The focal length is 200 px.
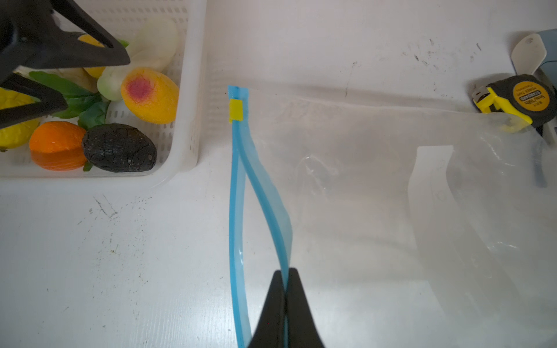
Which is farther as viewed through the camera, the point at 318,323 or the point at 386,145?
the point at 386,145

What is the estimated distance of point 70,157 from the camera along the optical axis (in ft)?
0.795

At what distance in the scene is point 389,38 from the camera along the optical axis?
0.308m

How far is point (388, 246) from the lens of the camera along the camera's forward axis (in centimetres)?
24.7

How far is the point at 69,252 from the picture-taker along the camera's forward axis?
256 mm

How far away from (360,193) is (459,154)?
14.7 centimetres

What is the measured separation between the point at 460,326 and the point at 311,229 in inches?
7.85

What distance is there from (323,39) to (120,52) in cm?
26.9

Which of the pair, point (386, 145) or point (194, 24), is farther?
point (386, 145)

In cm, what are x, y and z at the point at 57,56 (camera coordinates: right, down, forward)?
(-12.3, -5.7, 10.5)

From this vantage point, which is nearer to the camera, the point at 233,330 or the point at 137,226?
the point at 233,330

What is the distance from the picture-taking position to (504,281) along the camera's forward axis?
0.772 ft

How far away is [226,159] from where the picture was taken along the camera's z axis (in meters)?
0.275

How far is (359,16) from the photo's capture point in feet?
1.041

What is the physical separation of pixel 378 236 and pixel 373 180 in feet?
0.224

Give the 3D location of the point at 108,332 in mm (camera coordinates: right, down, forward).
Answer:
(-215, 186, 237)

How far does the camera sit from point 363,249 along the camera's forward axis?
24.7cm
